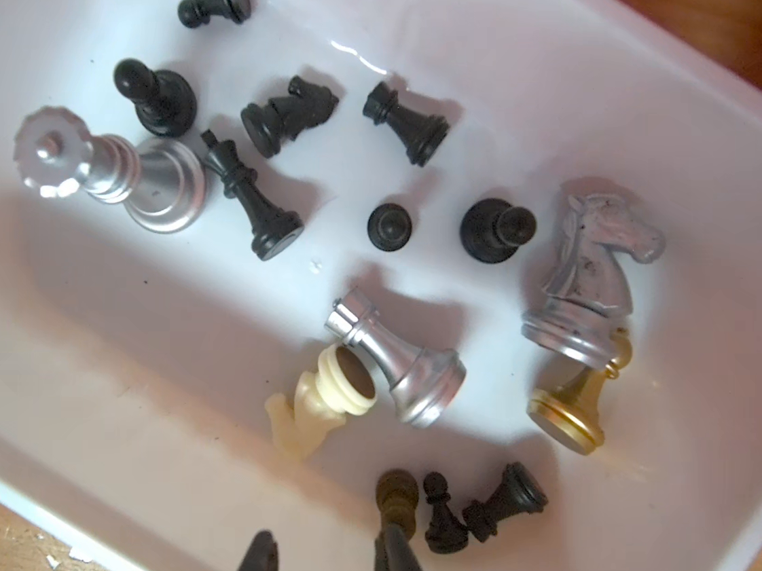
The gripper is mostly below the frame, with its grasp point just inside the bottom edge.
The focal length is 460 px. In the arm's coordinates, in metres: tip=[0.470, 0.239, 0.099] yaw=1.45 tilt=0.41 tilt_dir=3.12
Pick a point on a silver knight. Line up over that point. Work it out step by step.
Silver knight: at (591, 270)
Spot straight below the gripper: (341, 425)
Error right in the picture ≈ 0.080 m
Error up in the picture ≈ 0.055 m
Picture right, in the arm's axes = (cos(yaw), sin(yaw)) = (cos(1.45), sin(1.45)) = (0.121, 0.993)
Picture up, in the arm's axes = (-sin(yaw), cos(yaw)) = (-0.993, 0.121)
Move = error right × picture right + error up × picture up = 0.080 × (0.121, 0.993) + 0.055 × (-0.993, 0.121) = (-0.045, 0.086) m
New position = tip + move = (0.470, 0.239) + (-0.045, 0.086) = (0.425, 0.325) m
Distance to move = √((-0.045)² + 0.086²) = 0.097 m
Lined up already (within 0.02 m)? 0.097 ≥ 0.02, so no
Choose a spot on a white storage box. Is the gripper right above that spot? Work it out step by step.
White storage box: at (29, 347)
Spot straight below the gripper: (341, 425)
Error right in the picture ≈ -0.109 m
Error up in the picture ≈ 0.029 m
Picture right, in the arm's axes = (cos(yaw), sin(yaw)) = (cos(1.45), sin(1.45)) = (0.121, 0.993)
Picture up, in the arm's axes = (-sin(yaw), cos(yaw)) = (-0.993, 0.121)
Move = error right × picture right + error up × picture up = -0.109 × (0.121, 0.993) + 0.029 × (-0.993, 0.121) = (-0.042, -0.105) m
New position = tip + move = (0.470, 0.239) + (-0.042, -0.105) = (0.428, 0.134) m
Distance to move = √((-0.042)² + (-0.105)²) = 0.113 m
Lined up (within 0.02 m)? 0.113 ≥ 0.02, so no
